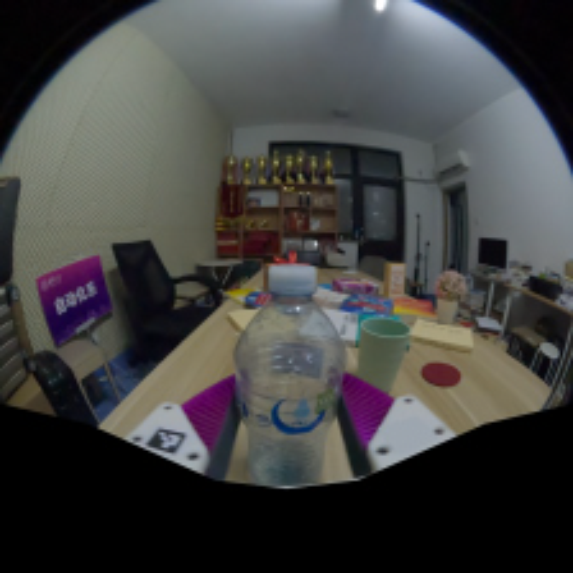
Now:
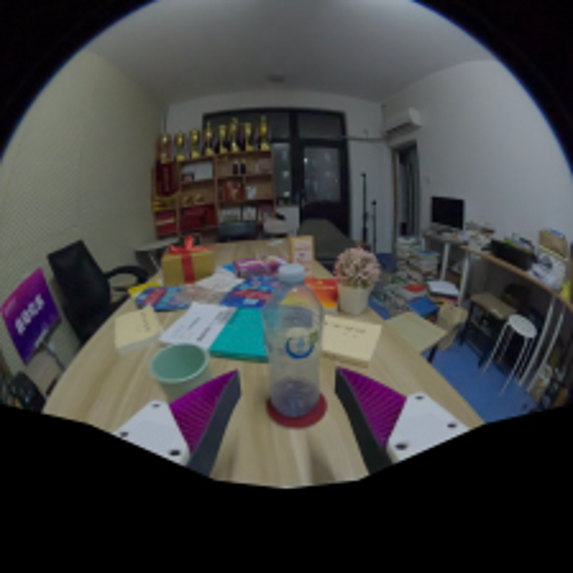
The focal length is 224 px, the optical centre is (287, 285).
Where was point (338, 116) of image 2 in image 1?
[395, 156]
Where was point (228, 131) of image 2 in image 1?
[295, 162]
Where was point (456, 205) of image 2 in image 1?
[500, 246]
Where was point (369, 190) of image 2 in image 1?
[422, 231]
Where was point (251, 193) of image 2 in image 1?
[315, 225]
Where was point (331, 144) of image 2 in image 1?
[388, 184]
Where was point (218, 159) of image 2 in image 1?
[285, 188]
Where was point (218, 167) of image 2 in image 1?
[284, 196]
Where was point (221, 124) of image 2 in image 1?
[288, 154]
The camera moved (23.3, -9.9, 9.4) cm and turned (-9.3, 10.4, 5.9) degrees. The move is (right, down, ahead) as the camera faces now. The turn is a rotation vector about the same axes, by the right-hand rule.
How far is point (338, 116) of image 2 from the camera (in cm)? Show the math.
In image 1: (395, 156)
Lens distortion: too large to triangulate
Depth by eye ≈ 292.4 cm
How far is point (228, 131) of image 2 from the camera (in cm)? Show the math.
In image 1: (295, 162)
Lens distortion: too large to triangulate
Depth by eye ≈ 273.5 cm
